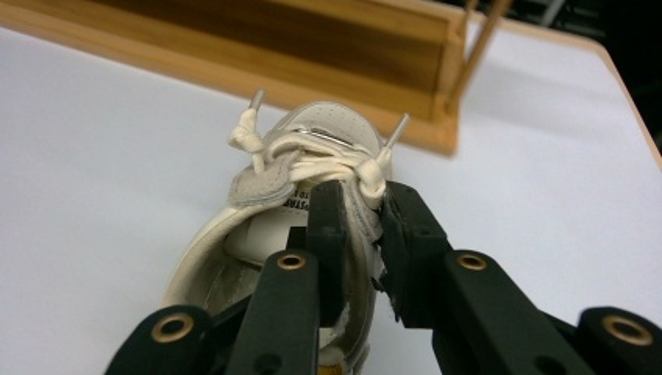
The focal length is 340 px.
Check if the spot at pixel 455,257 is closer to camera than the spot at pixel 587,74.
yes
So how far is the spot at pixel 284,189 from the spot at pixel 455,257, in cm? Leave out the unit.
6
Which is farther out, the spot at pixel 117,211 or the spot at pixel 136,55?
spot at pixel 136,55
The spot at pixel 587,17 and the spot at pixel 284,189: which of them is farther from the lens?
spot at pixel 587,17
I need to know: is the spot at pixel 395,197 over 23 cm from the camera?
no
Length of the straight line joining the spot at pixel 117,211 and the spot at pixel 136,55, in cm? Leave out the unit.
14
